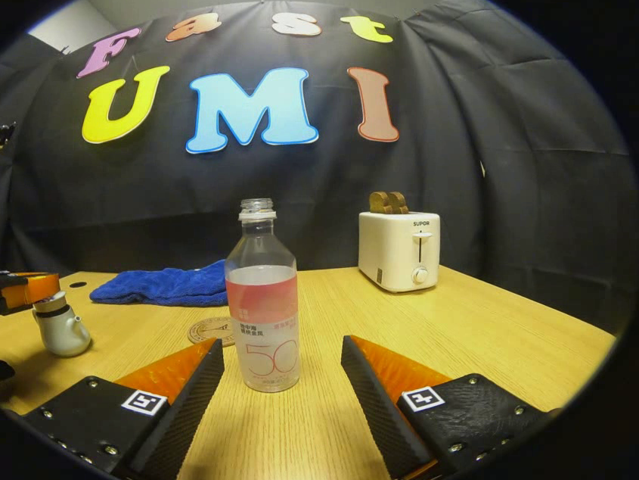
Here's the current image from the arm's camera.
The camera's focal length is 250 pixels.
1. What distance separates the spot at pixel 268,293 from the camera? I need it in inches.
6.0 inches, roughly.
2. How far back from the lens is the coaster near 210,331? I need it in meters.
0.280 meters or so.
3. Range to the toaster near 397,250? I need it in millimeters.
That's 395 millimeters.
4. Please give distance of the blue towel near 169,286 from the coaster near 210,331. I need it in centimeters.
Looks like 18.6 centimeters.
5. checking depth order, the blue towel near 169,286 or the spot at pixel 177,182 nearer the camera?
The closer one is the blue towel near 169,286.
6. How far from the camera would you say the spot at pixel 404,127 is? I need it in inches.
I'd estimate 23.3 inches.
